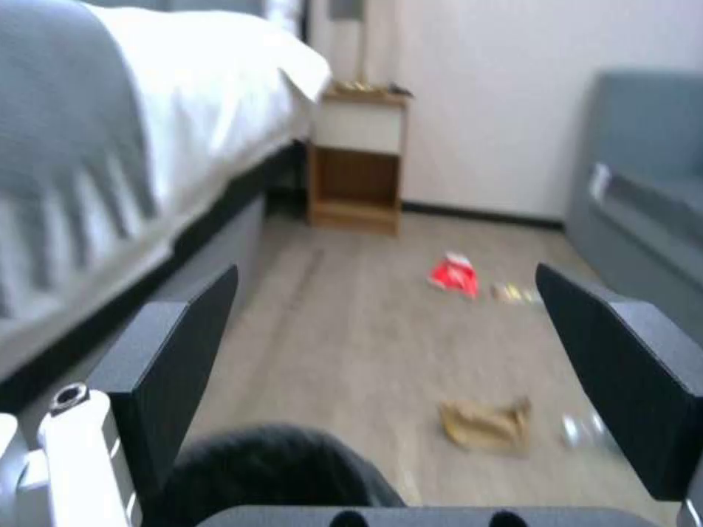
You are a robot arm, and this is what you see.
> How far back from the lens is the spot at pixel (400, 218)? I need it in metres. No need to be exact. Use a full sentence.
The spot at pixel (400, 218) lies at roughly 1.80 m from the camera.
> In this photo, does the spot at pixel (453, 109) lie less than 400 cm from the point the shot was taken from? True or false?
True.
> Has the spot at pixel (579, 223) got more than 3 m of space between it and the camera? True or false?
False.
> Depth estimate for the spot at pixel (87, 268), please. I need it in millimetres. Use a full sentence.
The spot at pixel (87, 268) is at a depth of 420 mm.
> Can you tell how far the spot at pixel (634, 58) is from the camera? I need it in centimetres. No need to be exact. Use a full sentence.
From where the picture was taken, the spot at pixel (634, 58) is about 154 cm away.
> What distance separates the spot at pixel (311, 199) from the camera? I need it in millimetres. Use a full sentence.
The spot at pixel (311, 199) is at a depth of 1606 mm.
